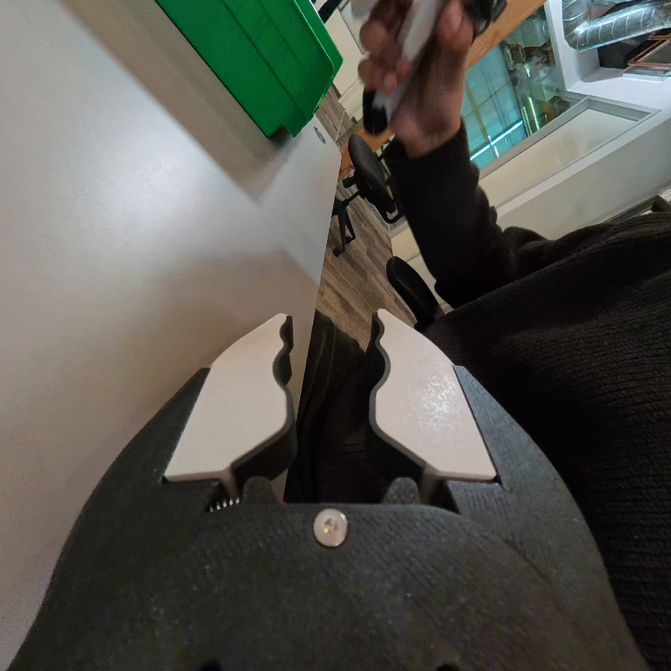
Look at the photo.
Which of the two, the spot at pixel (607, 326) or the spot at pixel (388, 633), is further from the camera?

The spot at pixel (607, 326)

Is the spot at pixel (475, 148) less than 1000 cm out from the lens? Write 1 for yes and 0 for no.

1

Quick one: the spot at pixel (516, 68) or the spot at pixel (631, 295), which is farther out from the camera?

The spot at pixel (516, 68)

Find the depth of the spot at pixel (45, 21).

Approximately 15.9 cm

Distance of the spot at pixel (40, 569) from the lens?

Approximately 8.0 cm

